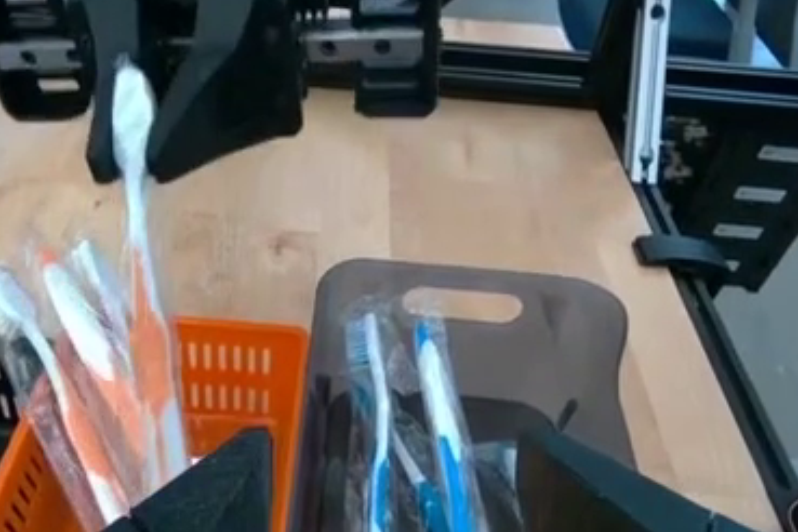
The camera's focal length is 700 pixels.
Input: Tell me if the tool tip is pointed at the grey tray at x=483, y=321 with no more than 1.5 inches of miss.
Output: No.
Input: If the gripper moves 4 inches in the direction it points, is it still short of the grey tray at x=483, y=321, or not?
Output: Yes.
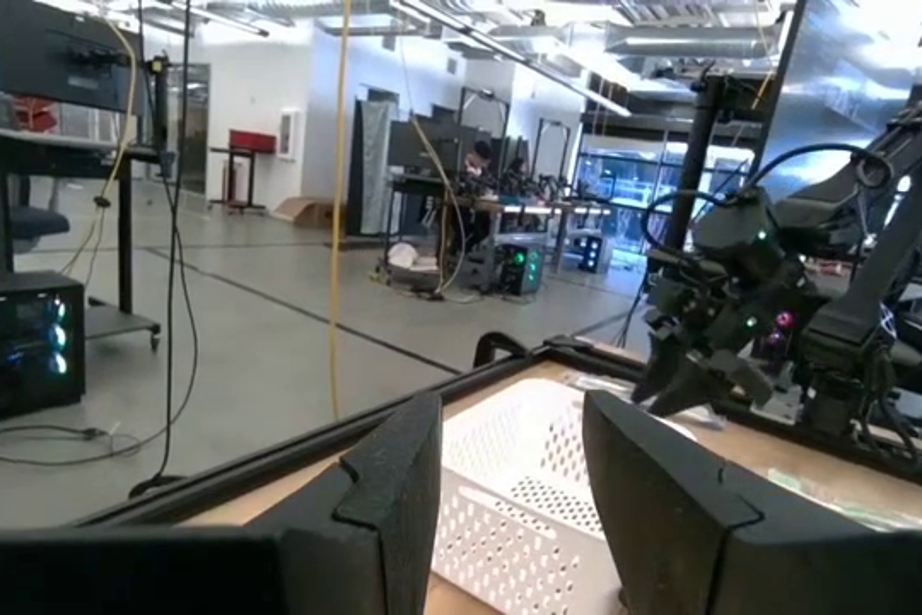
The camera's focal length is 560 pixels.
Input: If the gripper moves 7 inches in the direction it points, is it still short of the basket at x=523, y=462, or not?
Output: Yes.
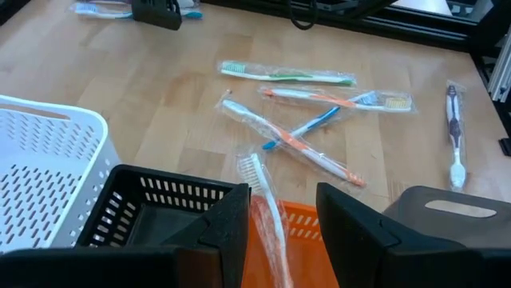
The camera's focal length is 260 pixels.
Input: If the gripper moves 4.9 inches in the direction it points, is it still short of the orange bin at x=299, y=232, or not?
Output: No.
